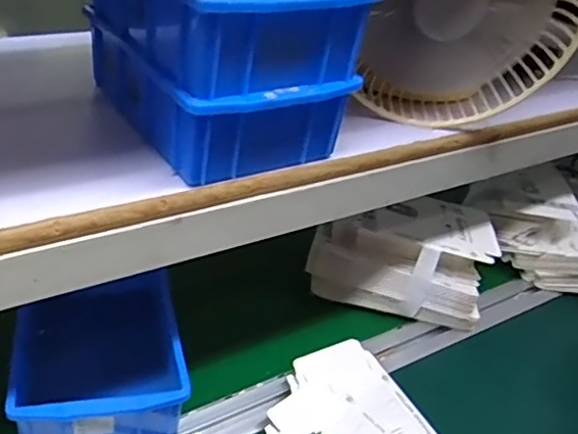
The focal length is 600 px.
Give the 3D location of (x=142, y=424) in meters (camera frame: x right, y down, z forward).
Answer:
(-0.119, 0.166, 0.477)

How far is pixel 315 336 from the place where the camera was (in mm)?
656

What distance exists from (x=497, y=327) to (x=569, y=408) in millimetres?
101

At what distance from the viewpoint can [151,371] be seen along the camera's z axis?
1.873 ft

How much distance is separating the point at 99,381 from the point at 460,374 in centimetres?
35.6

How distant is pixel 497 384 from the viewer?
61.6cm

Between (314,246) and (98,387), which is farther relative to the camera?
(314,246)

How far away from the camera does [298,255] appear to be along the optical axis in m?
0.638

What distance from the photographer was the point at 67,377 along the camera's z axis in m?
0.558

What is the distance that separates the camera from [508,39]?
0.519 metres

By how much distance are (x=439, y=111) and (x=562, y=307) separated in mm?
314

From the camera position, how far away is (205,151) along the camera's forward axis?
1.213ft

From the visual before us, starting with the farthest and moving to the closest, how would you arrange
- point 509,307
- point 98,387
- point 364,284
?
point 509,307, point 364,284, point 98,387

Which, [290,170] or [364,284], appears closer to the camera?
[290,170]

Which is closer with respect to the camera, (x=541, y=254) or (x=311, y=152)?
(x=311, y=152)

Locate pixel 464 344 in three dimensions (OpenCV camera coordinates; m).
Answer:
(0.178, 0.131, 0.642)

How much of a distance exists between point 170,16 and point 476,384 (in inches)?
18.33

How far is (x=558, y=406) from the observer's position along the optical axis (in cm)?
61.1

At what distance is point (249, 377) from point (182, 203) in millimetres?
328

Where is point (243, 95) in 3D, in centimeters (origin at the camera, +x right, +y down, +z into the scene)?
(-2.8, -7.3, 35.5)

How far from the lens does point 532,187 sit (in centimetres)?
75.2

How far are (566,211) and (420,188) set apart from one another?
0.277 meters

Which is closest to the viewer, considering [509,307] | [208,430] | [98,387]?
[208,430]
